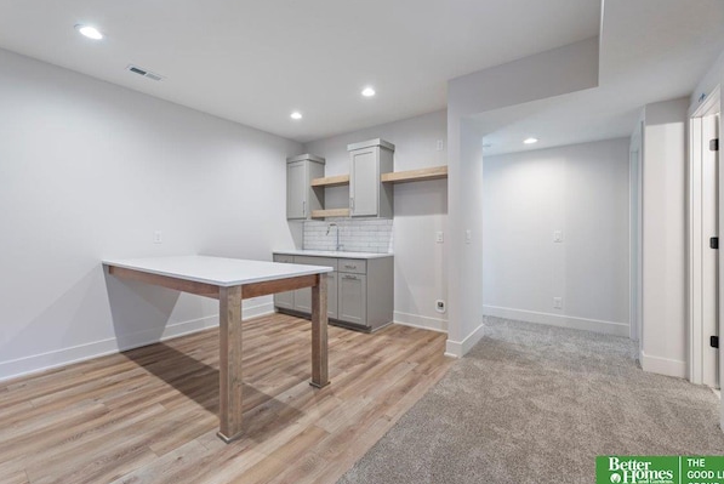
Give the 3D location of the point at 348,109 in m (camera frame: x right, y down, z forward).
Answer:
(-0.16, -1.54, 3.83)

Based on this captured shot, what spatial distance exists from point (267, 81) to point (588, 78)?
267 cm

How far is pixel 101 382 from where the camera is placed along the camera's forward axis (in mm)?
2555

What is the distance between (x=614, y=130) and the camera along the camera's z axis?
133 inches

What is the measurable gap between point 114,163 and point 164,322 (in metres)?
1.70

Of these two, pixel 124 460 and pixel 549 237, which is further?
pixel 549 237

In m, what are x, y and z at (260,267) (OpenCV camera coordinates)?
(-0.76, 0.19, 2.46)

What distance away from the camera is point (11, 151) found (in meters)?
2.58

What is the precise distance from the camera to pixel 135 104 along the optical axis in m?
3.31

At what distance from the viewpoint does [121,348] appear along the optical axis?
3218 millimetres

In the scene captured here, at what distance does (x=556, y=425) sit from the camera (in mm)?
2003

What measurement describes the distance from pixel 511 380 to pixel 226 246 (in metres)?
3.42

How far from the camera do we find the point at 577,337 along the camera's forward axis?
11.9 feet

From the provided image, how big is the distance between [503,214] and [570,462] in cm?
322

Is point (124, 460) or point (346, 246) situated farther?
point (346, 246)

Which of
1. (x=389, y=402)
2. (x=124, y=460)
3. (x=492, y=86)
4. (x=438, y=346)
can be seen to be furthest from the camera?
(x=438, y=346)

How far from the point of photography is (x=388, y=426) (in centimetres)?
199

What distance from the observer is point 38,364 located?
107 inches

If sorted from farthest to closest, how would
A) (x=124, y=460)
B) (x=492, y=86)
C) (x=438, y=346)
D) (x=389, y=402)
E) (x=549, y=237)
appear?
(x=549, y=237) > (x=438, y=346) > (x=492, y=86) > (x=389, y=402) > (x=124, y=460)

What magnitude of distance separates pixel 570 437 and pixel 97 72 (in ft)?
14.8

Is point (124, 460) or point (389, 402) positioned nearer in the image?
point (124, 460)

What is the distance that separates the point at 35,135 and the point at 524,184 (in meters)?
5.04

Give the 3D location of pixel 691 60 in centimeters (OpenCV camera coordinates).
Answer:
(201, -111, 204)
